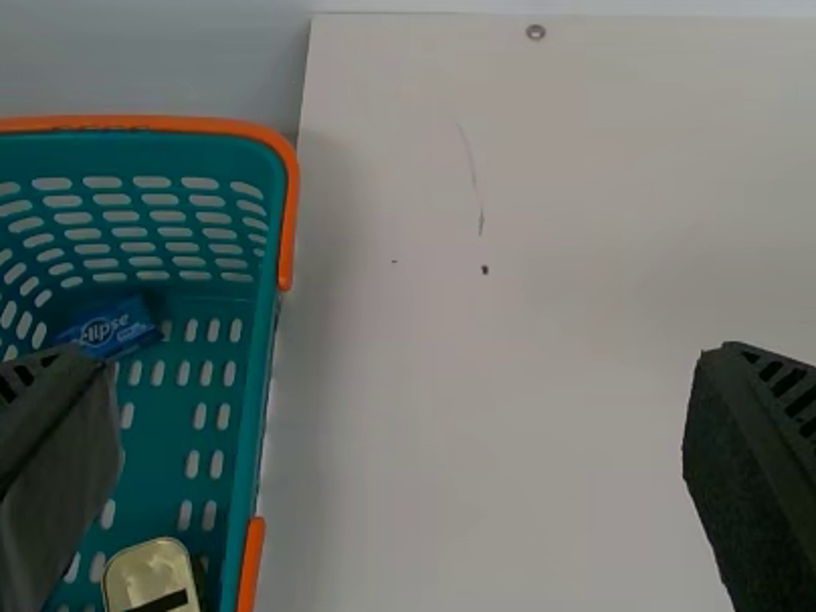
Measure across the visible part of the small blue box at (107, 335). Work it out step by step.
True size: about 4.4 cm
Edges: (96, 308), (117, 359)
Size in pixels = sqrt((117 - 96)^2 + (359 - 308)^2) = 55 px
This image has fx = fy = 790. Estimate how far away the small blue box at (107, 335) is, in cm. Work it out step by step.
Depth = focal length * true size / size in pixels = 790 * 4.4 / 55 = 63.2 cm
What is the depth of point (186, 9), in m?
0.594
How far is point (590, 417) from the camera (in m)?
0.460
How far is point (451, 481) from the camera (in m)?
0.441
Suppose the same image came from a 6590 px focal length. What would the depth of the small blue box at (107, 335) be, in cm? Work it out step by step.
Depth = focal length * true size / size in pixels = 6590 * 4.4 / 55 = 527.2 cm
